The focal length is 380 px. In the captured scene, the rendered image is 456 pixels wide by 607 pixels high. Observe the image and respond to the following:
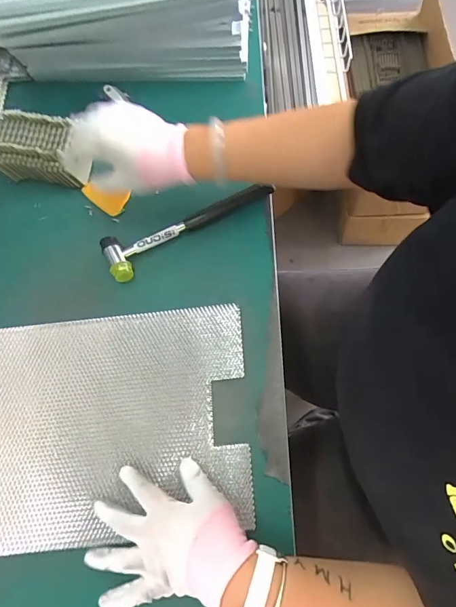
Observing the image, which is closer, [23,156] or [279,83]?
[23,156]

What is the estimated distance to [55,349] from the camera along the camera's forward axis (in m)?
0.50

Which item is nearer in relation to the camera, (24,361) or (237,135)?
(237,135)

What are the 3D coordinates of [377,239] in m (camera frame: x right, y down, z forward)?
(0.509, -0.216, 1.224)

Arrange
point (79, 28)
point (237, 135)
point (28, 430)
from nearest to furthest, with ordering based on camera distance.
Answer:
1. point (237, 135)
2. point (28, 430)
3. point (79, 28)

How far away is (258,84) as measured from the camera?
611mm

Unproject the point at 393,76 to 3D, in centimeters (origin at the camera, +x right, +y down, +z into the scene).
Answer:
(49.1, -66.8, 106.0)

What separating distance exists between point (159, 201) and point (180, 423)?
11.95 inches

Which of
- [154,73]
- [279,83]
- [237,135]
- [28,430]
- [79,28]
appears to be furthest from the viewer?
[279,83]

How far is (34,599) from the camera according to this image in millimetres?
454

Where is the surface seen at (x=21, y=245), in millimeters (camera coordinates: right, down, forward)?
(-277, -78, 555)

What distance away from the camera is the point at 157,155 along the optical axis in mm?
435

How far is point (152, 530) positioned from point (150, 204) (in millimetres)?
402

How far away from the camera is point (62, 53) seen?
1.913 ft

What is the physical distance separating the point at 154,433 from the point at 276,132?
0.37 m

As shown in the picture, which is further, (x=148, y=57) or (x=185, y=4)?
(x=148, y=57)

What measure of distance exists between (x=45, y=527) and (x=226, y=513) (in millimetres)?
213

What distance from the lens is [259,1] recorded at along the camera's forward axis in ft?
2.52

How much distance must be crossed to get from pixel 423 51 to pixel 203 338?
117.2 cm

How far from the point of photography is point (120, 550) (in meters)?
0.39

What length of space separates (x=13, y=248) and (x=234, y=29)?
17.03 inches

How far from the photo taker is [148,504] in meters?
0.40

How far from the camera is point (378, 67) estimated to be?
3.456 ft
